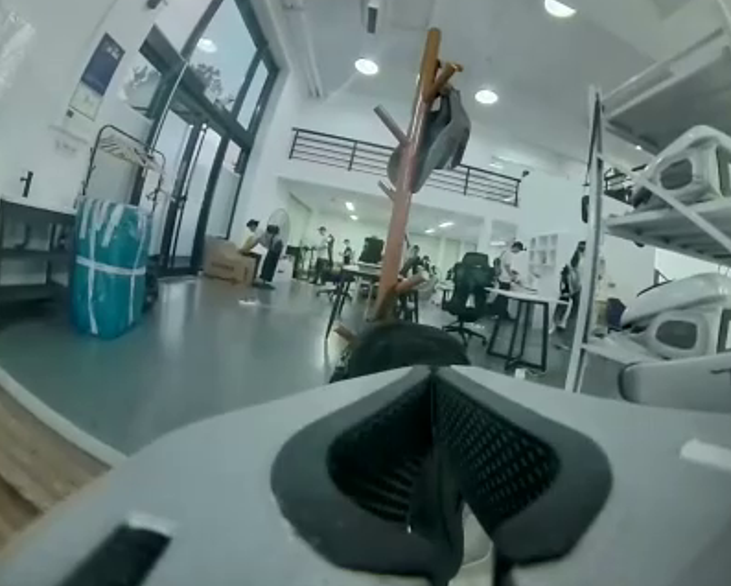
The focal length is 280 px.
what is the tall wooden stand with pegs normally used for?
it's for hanging up things like coats, hats and bags.

Range to the spot at pixel (625, 295) in m? A rough figure will do. Leave out the unit.
3.0

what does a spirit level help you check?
it shows whether a surface is perfectly horizontal or vertical.

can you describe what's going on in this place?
it's a bright indoor workspace with white walls, a grey floor and a railed upper level. several people are standing or sitting around desks in the background. closer to the camera there's a wooden stand, a big teal wrapped bundle and metal shelves on the right.

how much further is the spot at pixel (571, 279) than the bag @ (393, 345) from the cam
[m] A rough figure will do. Leave out the unit.
3.3

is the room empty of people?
no, there are several people.

